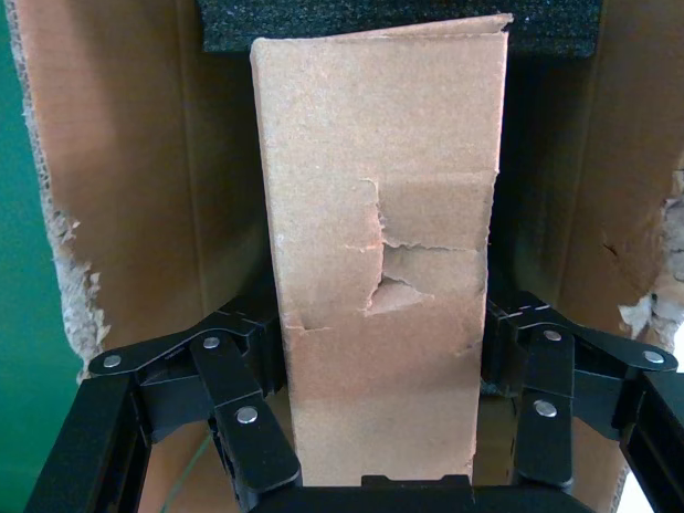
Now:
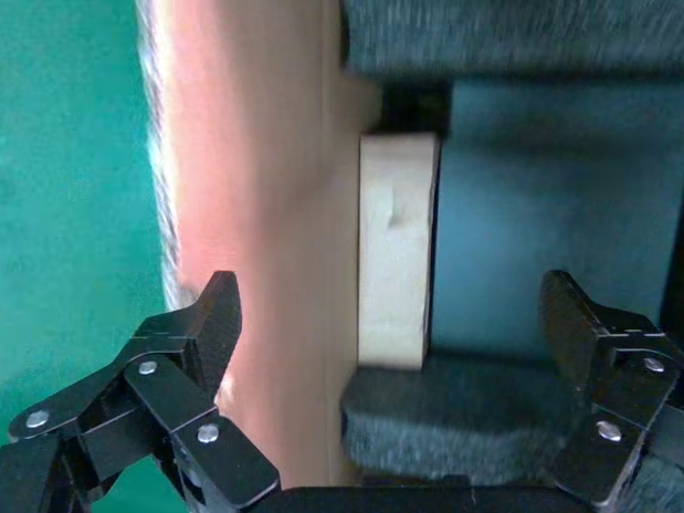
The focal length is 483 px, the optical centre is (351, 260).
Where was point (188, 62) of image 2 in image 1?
[48, 53]
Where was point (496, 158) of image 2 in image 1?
hidden
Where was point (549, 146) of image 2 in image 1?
hidden
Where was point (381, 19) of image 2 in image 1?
[227, 13]
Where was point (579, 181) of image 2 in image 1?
hidden
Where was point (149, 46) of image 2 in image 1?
[16, 43]
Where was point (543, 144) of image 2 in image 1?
hidden
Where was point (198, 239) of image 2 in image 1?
[66, 176]
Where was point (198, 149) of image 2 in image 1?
[62, 113]
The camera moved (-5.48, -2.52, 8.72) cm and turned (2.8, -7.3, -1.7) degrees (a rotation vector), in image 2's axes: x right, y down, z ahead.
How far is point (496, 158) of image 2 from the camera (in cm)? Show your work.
Same point in image 1: hidden, so can't triangulate
Depth ≈ 34.5 cm
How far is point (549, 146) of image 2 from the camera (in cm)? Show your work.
Same point in image 1: hidden, so can't triangulate
Depth ≈ 33.1 cm
